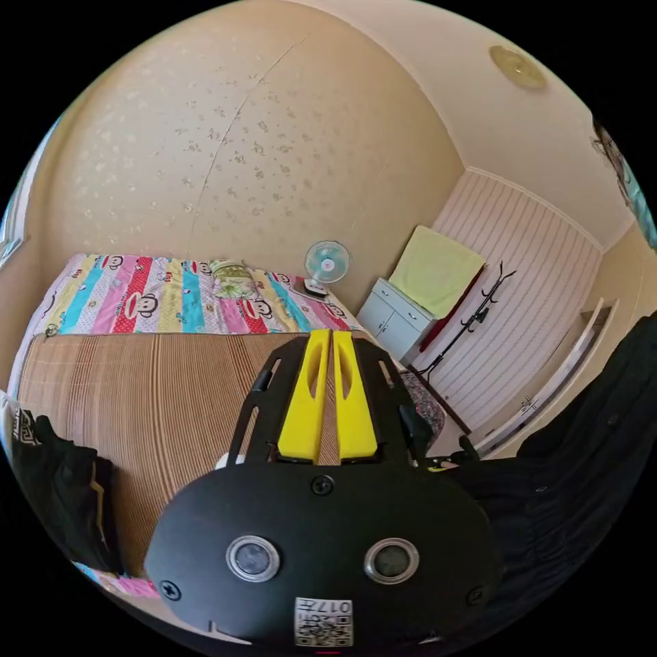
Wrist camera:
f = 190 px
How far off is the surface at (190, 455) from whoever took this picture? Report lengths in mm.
438 mm
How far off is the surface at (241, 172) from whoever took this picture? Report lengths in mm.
1012 mm
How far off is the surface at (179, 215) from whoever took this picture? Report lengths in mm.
979 mm
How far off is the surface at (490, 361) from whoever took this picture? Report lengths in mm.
2171 mm
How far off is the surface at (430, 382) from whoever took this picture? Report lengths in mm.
2819 mm
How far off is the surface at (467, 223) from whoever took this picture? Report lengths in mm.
2212 mm
